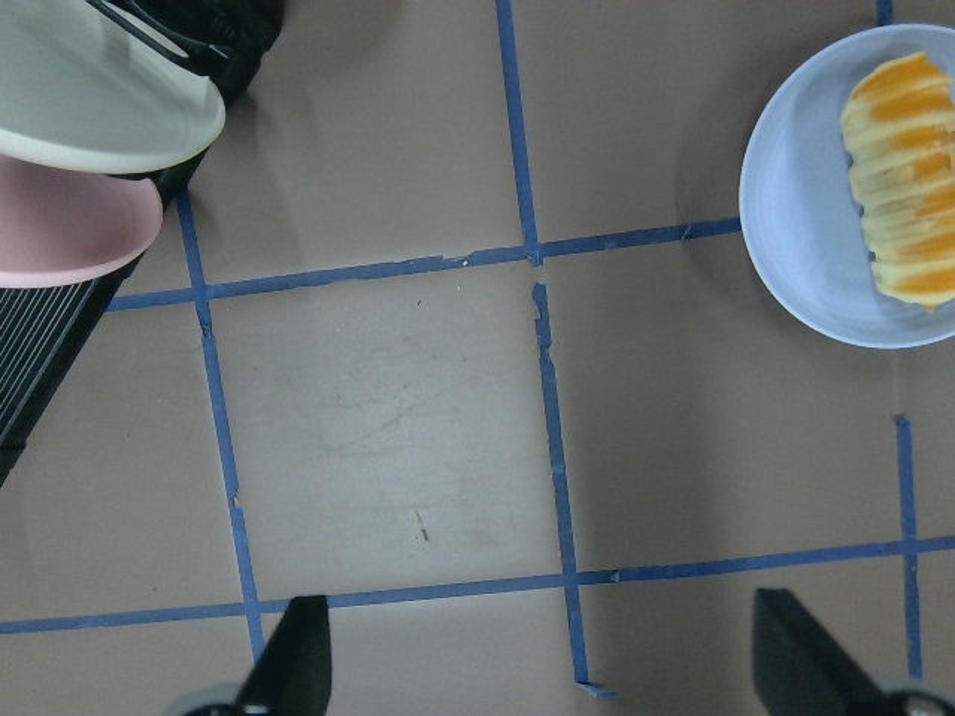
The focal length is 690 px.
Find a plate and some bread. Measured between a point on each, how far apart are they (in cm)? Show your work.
Plate: pixel (800, 209), depth ≈ 45.9 cm
Bread: pixel (900, 111), depth ≈ 40.8 cm
Difference across the image ≈ 6.0 cm
Depth difference = 45.9 - 40.8 = 5.1 cm
Straight-line distance = √(difference across the image² + depth difference²) = √(6.0² + 5.1²) = 7.9 cm
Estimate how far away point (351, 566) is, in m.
0.512
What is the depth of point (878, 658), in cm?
49.9
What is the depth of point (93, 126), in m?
0.371
